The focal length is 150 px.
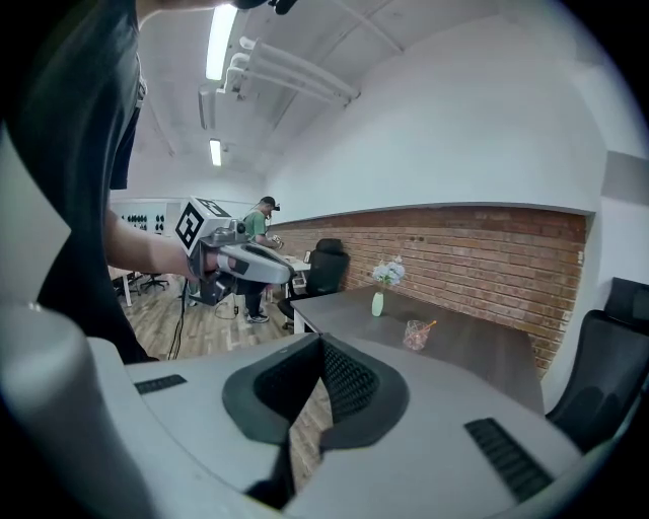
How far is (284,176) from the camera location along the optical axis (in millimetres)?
2828

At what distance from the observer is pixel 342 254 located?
1651 mm

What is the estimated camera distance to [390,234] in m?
1.206

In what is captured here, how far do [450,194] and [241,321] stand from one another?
2423 mm

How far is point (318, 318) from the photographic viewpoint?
2.419 ft

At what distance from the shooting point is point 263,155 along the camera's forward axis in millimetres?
3057

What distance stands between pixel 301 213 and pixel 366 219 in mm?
1134

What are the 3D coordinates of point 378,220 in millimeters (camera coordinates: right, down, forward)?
(489, -345, 1296)

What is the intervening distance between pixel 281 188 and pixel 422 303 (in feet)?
10.244

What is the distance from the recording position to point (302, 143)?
2.192 metres

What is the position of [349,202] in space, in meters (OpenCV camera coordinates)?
(0.246, -0.546, 1.404)

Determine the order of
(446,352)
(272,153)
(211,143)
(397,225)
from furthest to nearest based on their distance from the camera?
(272,153) > (211,143) > (397,225) > (446,352)

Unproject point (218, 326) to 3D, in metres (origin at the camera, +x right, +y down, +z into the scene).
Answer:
(-1.294, 0.835, 1.585)

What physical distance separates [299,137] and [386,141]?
2.002 meters

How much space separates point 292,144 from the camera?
8.319ft

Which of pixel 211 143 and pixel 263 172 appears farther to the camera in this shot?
pixel 263 172

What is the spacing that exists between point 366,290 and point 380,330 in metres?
0.567

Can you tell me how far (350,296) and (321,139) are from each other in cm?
198.5

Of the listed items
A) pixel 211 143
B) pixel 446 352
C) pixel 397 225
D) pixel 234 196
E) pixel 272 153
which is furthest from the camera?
pixel 234 196

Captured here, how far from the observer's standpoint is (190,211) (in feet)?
0.579

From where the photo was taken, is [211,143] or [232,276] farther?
[211,143]

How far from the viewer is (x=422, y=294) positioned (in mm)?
991
